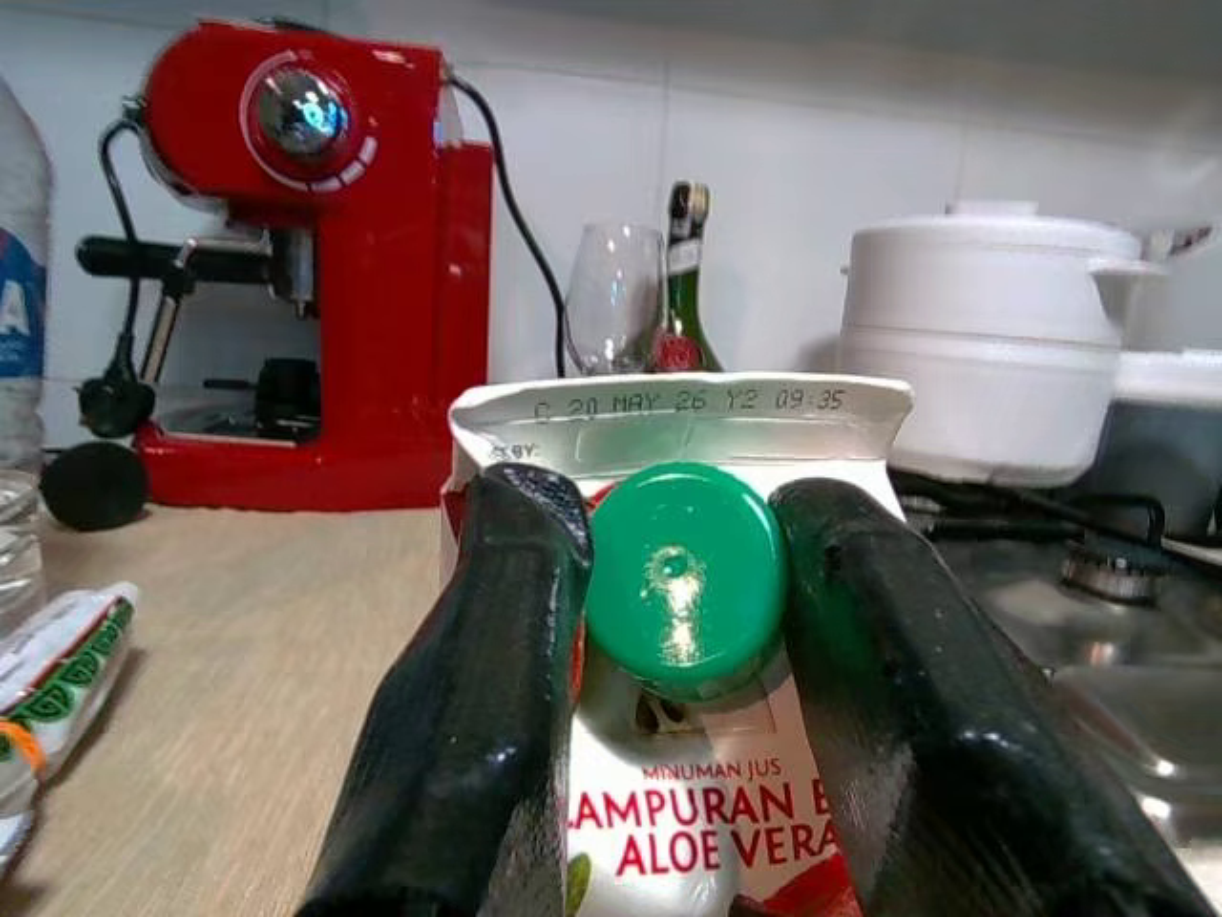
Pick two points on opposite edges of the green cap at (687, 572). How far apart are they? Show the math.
Actual span ~ 2.9 cm
Opposite edges: (678, 700), (695, 465)
Span in the image = sqrt((695 - 678)**2 + (700 - 465)**2) = 236 px
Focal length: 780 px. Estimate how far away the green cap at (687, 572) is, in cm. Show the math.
Depth = focal length * actual span / span in the image = 780 * 2.9 / 236 = 9.6 cm
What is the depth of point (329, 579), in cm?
34.5
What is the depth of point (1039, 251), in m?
0.471
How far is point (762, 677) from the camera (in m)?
0.100
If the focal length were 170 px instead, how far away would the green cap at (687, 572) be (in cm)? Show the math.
Depth = focal length * actual span / span in the image = 170 * 2.9 / 236 = 2.1 cm
